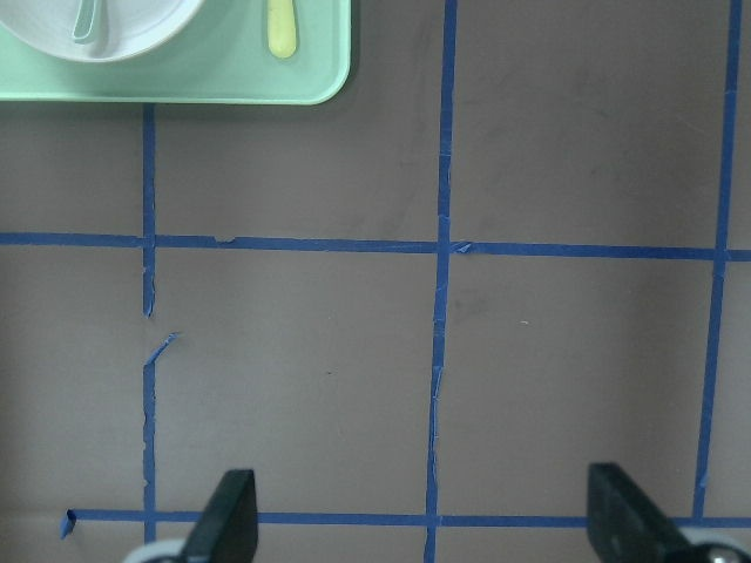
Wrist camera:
(1) Estimate the sideways and vertical offset of the plate @ (136, 26) from the gripper's line of sight. Roughly is fine.
Solution: 21 centimetres left; 23 centimetres up
(2) Looking down the gripper's axis, how far ahead of the tips is the plate @ (136, 26)? Roughly is fine.
Solution: 30 centimetres
